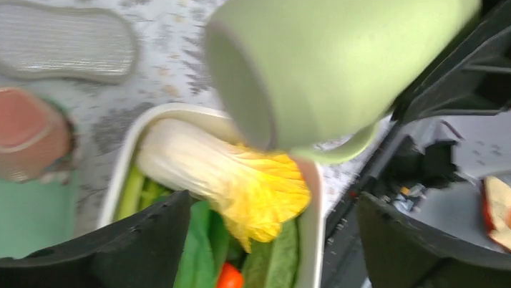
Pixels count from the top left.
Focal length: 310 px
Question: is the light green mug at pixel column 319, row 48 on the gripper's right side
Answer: Yes.

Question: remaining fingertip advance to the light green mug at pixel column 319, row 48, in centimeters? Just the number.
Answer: 1.3

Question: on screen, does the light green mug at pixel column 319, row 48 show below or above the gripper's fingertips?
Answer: Above.

